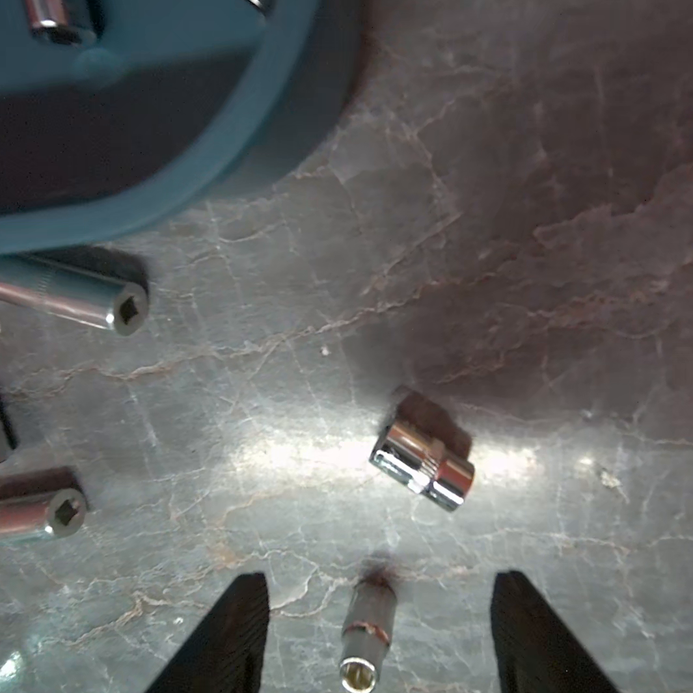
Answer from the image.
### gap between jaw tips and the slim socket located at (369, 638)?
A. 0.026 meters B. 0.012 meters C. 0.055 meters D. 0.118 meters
C.

